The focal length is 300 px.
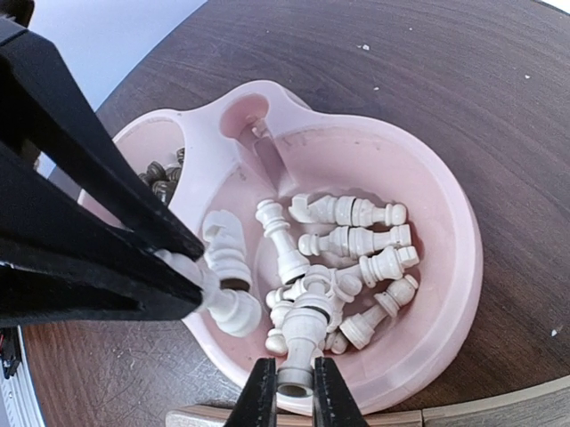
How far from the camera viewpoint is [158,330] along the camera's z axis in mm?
198

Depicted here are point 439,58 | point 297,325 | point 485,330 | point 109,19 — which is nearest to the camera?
point 297,325

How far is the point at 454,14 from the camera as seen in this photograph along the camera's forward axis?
213mm

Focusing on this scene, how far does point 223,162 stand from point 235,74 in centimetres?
16.6

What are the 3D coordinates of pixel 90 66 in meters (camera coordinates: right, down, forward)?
(-0.328, -0.239, 0.384)

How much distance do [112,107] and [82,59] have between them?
0.387ft

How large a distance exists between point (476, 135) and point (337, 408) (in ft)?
0.586

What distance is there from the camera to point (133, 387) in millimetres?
186

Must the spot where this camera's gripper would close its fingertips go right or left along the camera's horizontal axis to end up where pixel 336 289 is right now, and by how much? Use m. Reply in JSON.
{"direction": "right", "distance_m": 0.020}

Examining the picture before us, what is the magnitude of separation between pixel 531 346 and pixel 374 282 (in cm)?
9.5

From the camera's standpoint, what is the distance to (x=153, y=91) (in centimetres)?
34.5

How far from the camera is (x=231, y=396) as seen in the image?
0.159 m

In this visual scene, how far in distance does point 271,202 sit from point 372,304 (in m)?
0.078

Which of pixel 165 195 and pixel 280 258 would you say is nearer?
pixel 280 258

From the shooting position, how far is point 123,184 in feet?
0.215

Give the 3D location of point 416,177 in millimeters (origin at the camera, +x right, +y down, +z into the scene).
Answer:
(58, -15, 129)

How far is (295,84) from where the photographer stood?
24.3 centimetres

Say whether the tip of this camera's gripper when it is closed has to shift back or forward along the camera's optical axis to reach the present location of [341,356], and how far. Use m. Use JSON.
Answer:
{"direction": "forward", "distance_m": 0.040}

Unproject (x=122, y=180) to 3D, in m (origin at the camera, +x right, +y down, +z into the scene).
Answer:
(-0.040, -0.007, 0.065)

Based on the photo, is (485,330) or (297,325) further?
(485,330)

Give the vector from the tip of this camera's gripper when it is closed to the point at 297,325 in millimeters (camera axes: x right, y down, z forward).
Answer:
(1, -14, 10)

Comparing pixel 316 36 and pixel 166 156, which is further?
pixel 316 36

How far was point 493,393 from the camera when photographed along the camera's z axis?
0.108 meters

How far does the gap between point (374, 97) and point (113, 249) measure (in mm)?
203

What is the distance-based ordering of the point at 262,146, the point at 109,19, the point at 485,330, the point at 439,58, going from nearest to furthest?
the point at 485,330
the point at 262,146
the point at 439,58
the point at 109,19

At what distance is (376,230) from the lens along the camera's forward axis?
155 mm

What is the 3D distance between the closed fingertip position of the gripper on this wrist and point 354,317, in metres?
0.051
